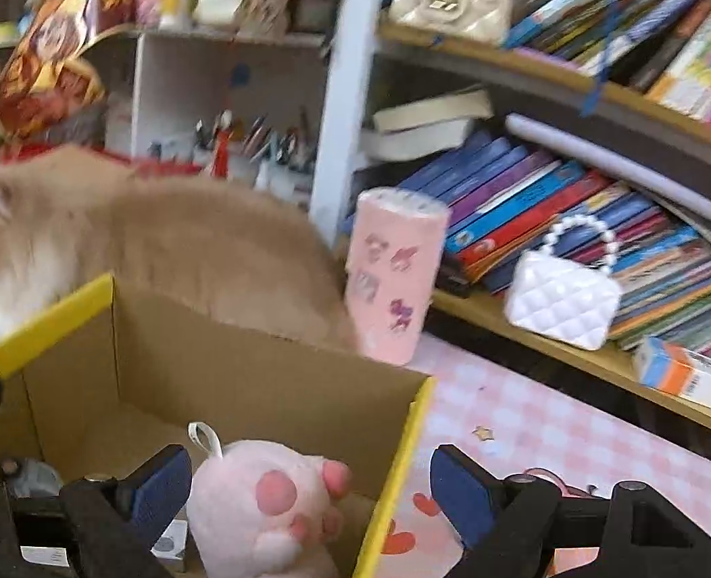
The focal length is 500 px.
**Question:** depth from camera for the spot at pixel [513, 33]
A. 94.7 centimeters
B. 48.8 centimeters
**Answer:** B. 48.8 centimeters

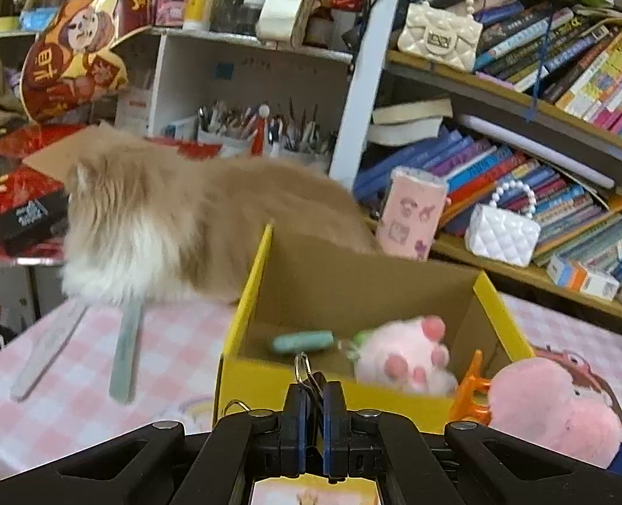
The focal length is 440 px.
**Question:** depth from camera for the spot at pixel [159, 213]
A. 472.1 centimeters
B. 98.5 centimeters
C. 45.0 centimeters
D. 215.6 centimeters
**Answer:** C. 45.0 centimeters

